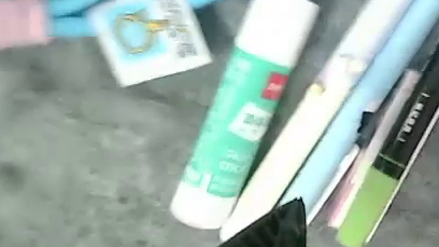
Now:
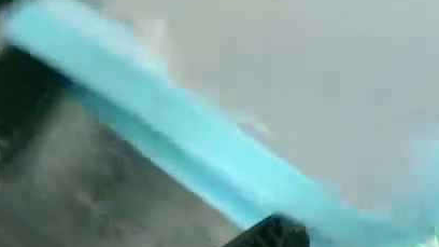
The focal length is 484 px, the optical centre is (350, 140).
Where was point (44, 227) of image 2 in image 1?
out of view
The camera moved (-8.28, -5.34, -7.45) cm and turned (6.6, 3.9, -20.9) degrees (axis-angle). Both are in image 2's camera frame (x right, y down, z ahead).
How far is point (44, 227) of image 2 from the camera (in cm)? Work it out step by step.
Match in image 1: out of view, so can't triangulate
Depth: about 24.5 cm
